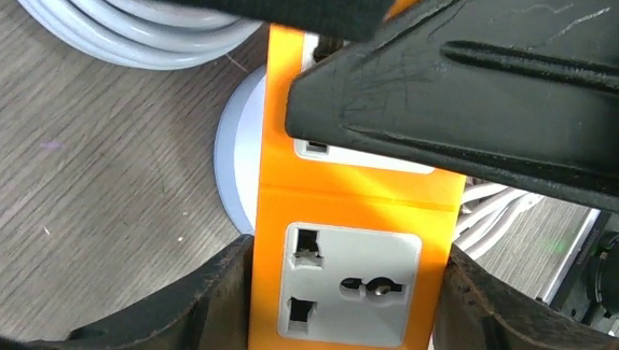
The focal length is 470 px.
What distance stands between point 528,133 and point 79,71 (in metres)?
0.173

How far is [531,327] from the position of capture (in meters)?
0.071

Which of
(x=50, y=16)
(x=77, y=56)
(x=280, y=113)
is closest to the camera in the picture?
(x=280, y=113)

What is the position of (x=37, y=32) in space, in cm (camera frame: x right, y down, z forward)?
(-10.3, -5.4, 18.7)

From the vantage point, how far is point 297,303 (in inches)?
4.71

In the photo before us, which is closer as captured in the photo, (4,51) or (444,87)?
(444,87)

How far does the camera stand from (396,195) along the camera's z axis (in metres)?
0.106

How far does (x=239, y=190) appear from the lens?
195mm

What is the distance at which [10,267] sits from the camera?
0.186 metres

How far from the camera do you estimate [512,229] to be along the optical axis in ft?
1.025

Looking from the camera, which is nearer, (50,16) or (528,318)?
(528,318)

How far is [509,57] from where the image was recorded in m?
0.087

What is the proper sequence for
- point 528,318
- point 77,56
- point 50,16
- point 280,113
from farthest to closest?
1. point 77,56
2. point 50,16
3. point 280,113
4. point 528,318

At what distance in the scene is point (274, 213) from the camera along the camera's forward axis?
110 mm

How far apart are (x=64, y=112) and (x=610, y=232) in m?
0.377

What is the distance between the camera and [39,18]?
0.575 ft

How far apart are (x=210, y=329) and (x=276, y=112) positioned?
47 mm

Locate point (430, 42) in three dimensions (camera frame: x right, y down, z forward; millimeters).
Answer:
(24, -26, 91)

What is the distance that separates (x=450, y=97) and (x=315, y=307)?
61mm

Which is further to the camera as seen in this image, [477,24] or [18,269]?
[18,269]

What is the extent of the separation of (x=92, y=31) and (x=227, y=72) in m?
0.062

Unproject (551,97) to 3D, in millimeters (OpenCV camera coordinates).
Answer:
(48, -15, 89)
